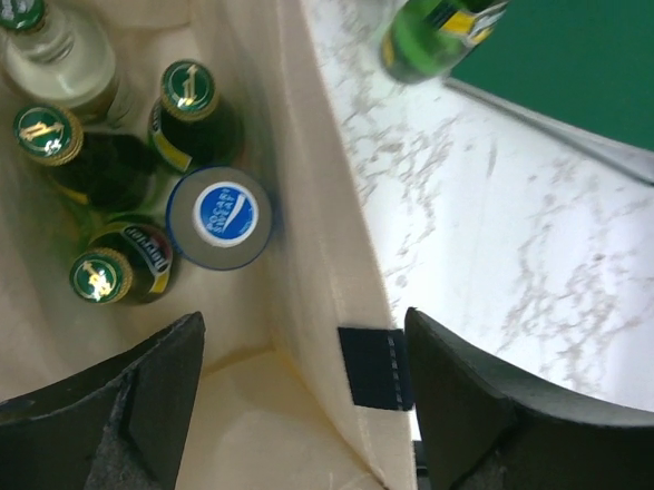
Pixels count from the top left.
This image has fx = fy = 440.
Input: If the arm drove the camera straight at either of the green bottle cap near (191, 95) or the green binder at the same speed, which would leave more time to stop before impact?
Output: The green binder.
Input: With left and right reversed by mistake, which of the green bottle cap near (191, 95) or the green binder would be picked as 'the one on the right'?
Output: The green bottle cap.
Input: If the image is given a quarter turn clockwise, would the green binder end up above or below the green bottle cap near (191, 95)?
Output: Below.
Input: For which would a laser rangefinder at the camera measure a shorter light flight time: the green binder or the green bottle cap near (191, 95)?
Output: The green bottle cap.
